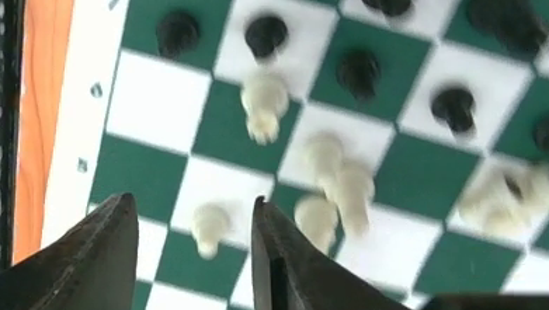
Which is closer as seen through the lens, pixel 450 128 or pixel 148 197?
pixel 450 128

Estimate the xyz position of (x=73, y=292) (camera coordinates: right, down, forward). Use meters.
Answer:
(-0.029, 0.020, 0.086)

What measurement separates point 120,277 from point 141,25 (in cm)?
12.2

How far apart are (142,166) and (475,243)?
0.14m

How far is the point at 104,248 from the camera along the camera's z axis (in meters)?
0.11

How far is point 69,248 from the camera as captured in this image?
0.341ft

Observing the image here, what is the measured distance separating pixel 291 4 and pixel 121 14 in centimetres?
6.3

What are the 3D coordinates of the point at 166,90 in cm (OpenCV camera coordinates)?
(-4.3, -2.5, 23.3)

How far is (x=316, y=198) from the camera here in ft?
0.83

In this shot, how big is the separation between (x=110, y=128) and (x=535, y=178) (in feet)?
0.55

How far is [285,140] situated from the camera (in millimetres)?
243

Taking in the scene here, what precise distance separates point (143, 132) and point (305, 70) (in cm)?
7.0

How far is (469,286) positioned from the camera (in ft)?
0.91

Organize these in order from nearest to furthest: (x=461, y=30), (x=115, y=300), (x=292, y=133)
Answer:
(x=115, y=300) < (x=461, y=30) < (x=292, y=133)

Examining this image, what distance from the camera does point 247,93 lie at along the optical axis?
22.5 centimetres

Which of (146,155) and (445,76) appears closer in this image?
(445,76)

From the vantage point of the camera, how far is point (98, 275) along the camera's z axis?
0.10m

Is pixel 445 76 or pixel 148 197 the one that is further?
pixel 148 197

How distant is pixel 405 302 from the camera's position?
0.28 meters

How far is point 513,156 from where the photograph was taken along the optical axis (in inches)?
9.61

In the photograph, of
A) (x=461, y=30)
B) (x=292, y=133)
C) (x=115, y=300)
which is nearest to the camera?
(x=115, y=300)

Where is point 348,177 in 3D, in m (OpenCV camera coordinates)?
(0.029, 0.009, 0.244)

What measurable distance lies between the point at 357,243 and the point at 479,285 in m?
0.06
